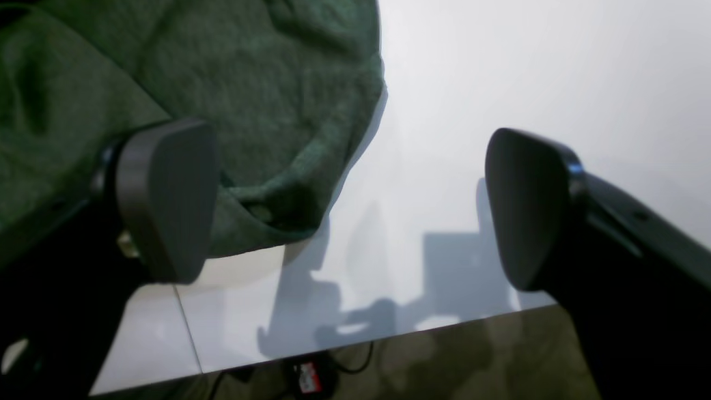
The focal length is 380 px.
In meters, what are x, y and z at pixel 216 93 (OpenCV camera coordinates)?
(-0.071, -0.055, 0.188)

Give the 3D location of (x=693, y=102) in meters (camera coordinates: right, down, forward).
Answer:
(0.156, -0.045, 0.172)

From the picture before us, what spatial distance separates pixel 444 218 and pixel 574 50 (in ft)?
0.325

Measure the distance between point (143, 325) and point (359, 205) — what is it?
139 millimetres

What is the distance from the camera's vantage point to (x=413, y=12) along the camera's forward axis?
0.575 feet

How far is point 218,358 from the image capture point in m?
0.209

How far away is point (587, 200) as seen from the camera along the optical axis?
0.065 meters

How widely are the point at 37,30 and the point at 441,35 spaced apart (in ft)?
0.687

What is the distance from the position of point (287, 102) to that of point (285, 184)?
1.64 inches

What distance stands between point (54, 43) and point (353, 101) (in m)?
0.161

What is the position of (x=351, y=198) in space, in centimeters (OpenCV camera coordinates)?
(-0.2, -0.1, 19.0)

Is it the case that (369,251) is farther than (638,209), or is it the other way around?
(369,251)

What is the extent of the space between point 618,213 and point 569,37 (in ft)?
0.479

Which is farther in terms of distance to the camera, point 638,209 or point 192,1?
point 192,1

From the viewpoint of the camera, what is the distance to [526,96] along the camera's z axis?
0.581 ft

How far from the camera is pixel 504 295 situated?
0.191m

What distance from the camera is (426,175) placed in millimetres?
185

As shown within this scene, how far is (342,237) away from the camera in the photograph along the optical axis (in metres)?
0.193

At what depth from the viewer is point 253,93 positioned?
7.33 inches

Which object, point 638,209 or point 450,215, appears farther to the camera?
point 450,215

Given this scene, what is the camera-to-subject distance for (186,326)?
0.207m
